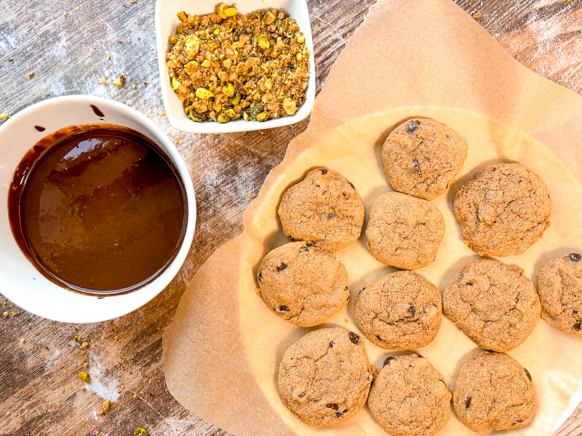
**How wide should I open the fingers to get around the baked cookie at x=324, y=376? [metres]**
roughly 0.055 metres

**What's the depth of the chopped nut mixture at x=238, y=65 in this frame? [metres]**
roughly 0.288 metres

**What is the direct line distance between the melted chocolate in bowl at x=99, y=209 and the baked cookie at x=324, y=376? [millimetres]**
roughly 161 millimetres

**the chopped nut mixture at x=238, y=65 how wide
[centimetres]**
roughly 8.2 centimetres

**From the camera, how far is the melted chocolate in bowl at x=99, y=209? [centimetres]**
roughly 26.9 centimetres

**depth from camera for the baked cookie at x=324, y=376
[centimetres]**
roughly 30.1 centimetres

